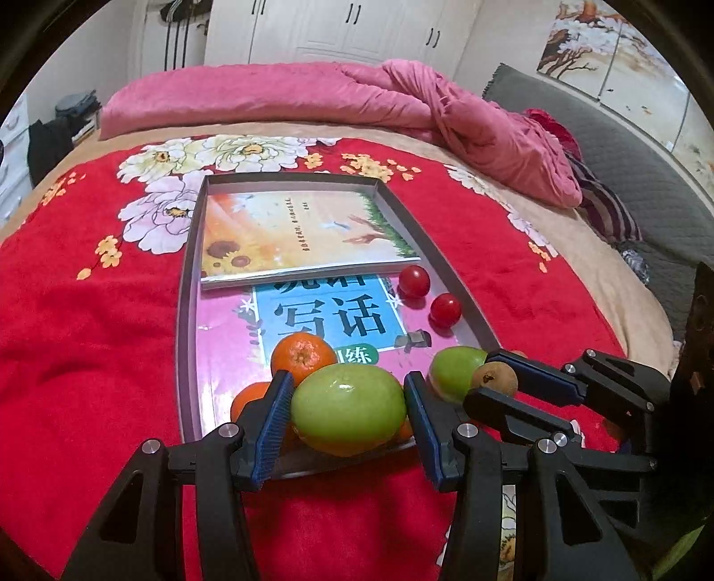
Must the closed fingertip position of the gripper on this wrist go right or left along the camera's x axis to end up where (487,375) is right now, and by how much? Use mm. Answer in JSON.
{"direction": "right", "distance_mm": 64}

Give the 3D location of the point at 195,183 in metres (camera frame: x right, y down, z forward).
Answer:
(-0.197, -0.154, 0.283)

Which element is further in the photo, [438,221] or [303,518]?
[438,221]

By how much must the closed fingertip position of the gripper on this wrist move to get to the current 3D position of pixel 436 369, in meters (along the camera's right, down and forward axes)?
(0.058, 0.008, 0.048)

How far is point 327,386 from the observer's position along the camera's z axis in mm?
100

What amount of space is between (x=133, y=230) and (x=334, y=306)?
0.224 m

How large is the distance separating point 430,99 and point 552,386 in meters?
0.831

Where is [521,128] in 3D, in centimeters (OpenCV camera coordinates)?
(52.1, -54.4, 59.2)

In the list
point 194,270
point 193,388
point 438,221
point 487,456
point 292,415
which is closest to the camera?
point 487,456

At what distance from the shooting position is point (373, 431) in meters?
0.096

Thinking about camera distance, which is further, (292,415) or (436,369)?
(436,369)

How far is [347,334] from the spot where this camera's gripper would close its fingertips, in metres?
0.078

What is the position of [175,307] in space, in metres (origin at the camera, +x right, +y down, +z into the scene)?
(-0.136, 0.001, 0.182)

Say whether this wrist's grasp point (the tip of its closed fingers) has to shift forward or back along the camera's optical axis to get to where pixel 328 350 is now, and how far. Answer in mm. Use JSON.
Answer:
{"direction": "forward", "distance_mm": 30}

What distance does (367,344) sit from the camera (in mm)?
205

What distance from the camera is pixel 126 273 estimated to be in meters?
0.179

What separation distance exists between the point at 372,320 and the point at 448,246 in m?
0.160

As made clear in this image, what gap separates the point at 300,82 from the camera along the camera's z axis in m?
0.527

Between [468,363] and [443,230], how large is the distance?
0.714 feet

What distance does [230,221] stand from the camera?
9.72 inches

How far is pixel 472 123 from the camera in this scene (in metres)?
0.509

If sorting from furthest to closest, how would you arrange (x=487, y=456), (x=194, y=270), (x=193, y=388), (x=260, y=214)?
(x=260, y=214) → (x=194, y=270) → (x=193, y=388) → (x=487, y=456)

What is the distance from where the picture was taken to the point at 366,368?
110mm

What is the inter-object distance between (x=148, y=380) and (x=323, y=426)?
138 mm

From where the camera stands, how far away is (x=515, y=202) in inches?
21.33

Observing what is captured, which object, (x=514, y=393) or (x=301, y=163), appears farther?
(x=301, y=163)

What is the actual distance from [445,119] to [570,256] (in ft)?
1.501
